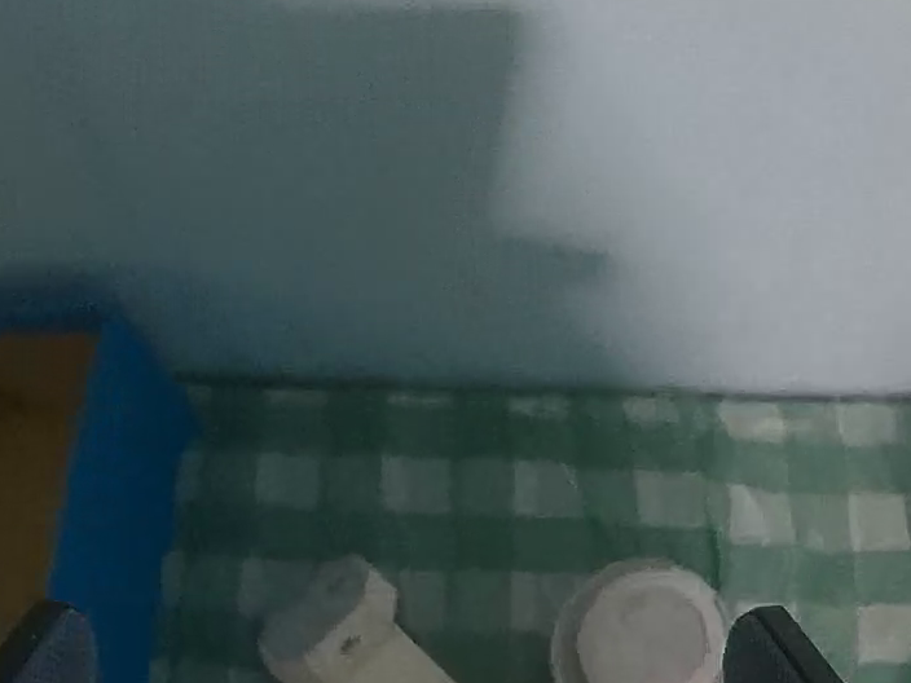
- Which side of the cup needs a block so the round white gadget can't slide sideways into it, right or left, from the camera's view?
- Left
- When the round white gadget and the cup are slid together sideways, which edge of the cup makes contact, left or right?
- Left
